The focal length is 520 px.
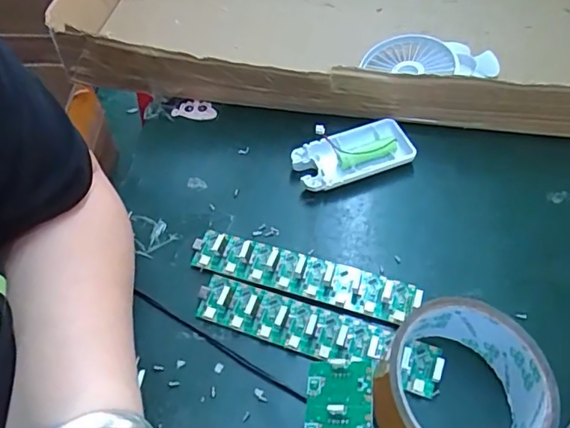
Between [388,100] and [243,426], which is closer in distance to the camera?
[243,426]

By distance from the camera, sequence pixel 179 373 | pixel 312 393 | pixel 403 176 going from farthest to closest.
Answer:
pixel 403 176 > pixel 179 373 > pixel 312 393

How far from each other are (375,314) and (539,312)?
4.27 inches

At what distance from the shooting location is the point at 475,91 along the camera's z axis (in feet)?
1.332

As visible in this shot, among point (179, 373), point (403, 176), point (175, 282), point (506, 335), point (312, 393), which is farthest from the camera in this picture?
point (403, 176)

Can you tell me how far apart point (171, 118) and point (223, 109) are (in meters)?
0.046

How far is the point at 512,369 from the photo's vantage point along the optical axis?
31.2 centimetres

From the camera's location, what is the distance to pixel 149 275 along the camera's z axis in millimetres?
377

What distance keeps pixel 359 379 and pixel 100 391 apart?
0.391ft

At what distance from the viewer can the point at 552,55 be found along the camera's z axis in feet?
1.641

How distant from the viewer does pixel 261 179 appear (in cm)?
42.4

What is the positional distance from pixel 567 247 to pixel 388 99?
6.92 inches

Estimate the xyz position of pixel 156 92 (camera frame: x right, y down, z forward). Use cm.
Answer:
(-11.5, -10.9, 46.7)

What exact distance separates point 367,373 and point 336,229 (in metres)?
0.163

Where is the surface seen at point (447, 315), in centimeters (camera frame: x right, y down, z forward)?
(9.5, 5.8, 30.8)

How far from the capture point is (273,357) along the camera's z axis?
0.341 meters

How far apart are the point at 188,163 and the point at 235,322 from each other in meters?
0.151

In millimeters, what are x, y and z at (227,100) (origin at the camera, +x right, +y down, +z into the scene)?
(-51, -101, 461)

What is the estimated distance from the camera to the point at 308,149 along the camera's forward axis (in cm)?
42.0

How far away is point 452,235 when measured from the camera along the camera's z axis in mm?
383

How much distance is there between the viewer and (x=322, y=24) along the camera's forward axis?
55.8 cm

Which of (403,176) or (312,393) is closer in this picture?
(312,393)

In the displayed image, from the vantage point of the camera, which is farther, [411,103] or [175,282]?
[411,103]
